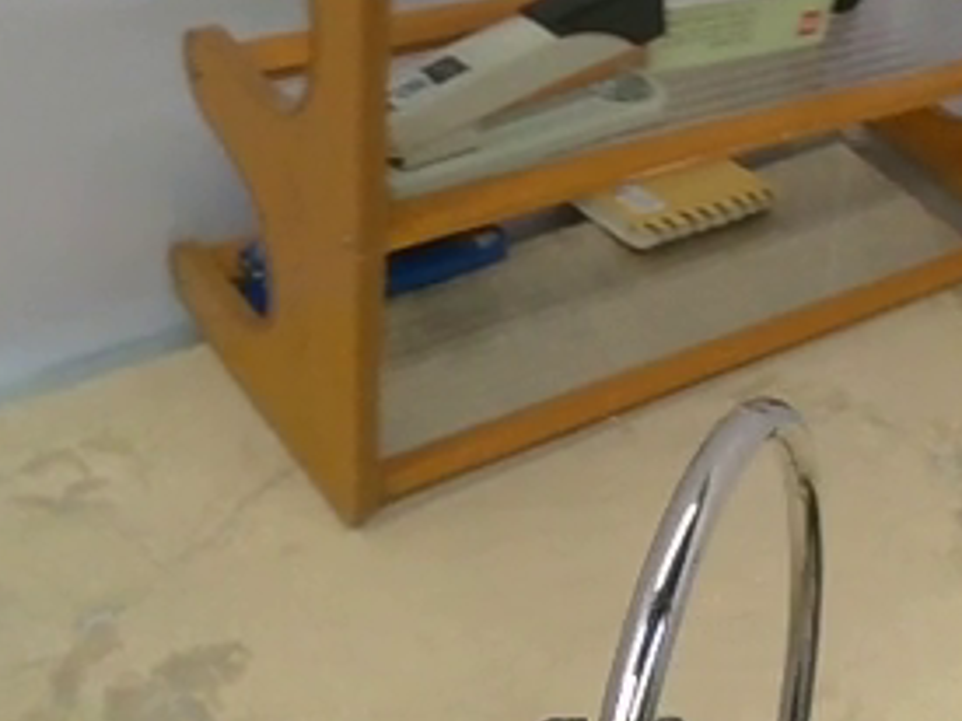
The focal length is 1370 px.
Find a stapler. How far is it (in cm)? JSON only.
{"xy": [474, 113], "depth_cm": 53.0}
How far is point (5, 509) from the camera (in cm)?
58.8
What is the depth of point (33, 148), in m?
0.602
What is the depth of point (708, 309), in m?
0.756
